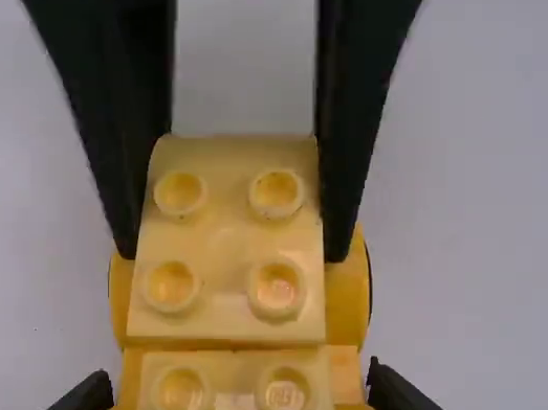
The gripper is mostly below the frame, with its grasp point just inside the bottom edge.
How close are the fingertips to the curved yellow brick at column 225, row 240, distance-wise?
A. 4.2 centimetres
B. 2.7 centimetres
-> A
